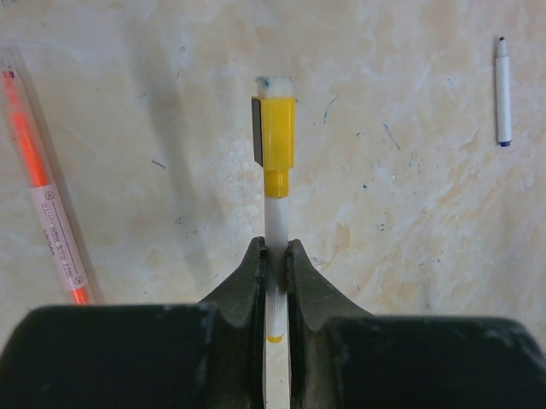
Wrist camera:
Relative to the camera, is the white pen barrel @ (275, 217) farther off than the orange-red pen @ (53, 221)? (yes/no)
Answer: no
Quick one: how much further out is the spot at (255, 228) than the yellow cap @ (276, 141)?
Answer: ~8.6 cm
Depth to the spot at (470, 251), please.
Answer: ~29.5 cm
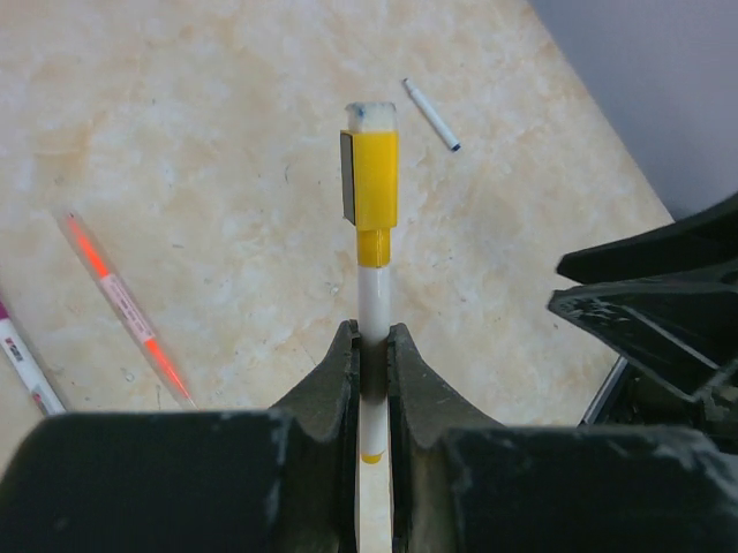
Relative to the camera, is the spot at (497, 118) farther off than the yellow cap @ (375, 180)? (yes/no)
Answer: yes
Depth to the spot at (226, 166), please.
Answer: ~34.2 cm
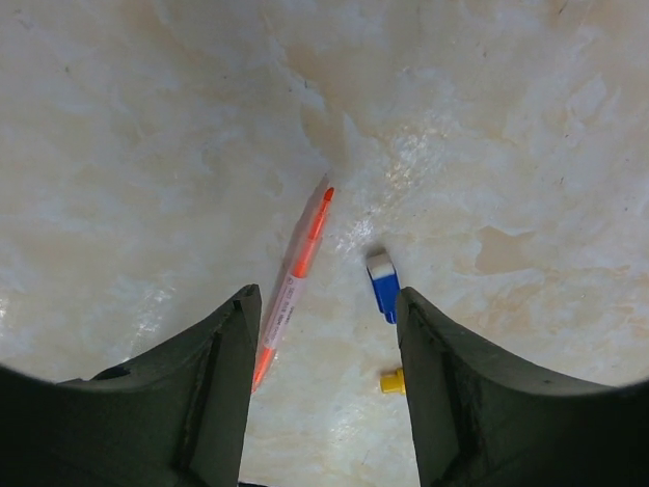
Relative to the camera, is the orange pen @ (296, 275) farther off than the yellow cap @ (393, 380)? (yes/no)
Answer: no
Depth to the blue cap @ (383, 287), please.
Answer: ~19.8 cm
